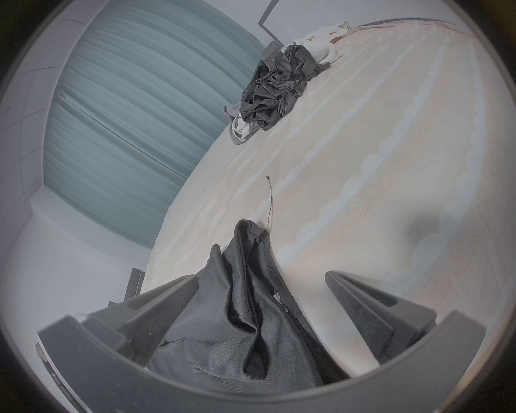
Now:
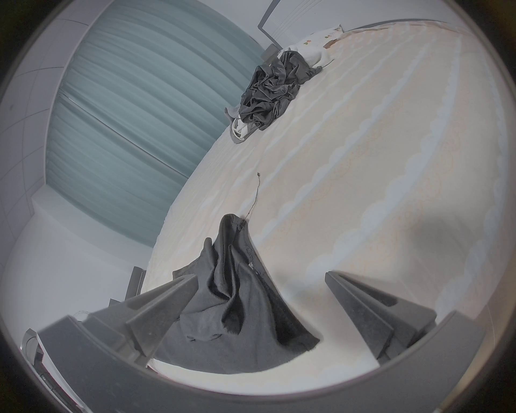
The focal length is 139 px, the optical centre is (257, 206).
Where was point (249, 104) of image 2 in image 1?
[251, 101]
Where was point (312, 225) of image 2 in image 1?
[344, 258]
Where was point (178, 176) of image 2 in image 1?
[177, 177]
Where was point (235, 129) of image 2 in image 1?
[236, 129]
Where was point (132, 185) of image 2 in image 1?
[130, 186]
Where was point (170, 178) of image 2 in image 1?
[168, 179]
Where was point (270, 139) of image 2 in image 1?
[278, 140]
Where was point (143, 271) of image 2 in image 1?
[142, 273]
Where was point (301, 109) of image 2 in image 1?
[313, 107]
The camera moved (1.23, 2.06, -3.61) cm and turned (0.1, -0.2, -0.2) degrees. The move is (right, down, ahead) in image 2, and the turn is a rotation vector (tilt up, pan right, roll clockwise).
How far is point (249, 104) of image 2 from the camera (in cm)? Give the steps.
Match in image 1: (251, 101)
Lens distortion: too large to triangulate
Estimated depth ≈ 33.9 cm
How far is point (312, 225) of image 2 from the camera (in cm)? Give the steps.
Match in image 1: (344, 258)
Lens distortion: too large to triangulate
Estimated depth ≈ 12.4 cm
